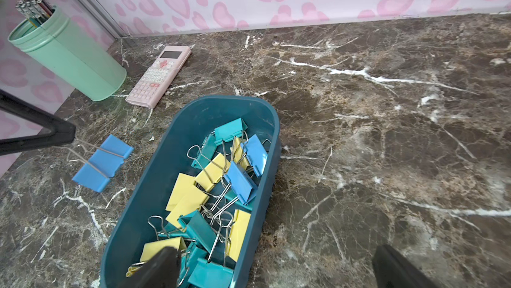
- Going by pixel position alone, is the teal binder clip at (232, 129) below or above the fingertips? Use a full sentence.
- The teal binder clip at (232, 129) appears above the fingertips in the frame.
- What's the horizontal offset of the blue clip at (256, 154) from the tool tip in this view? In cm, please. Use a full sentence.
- Measured left/right from the fingertips, the blue clip at (256, 154) sits 2.5 cm to the left.
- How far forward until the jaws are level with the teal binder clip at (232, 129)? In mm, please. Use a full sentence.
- Looking down the gripper's axis, the fingertips are behind the teal binder clip at (232, 129) by 225 mm.
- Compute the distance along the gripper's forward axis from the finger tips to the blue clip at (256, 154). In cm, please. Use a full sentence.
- Along the tool axis, the blue clip at (256, 154) sits beyond the tool tip by 17.7 cm.
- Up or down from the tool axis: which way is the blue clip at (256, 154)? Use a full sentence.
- In the gripper's own frame, the vertical direction toward the blue clip at (256, 154) is down.
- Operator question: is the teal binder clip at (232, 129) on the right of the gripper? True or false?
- false
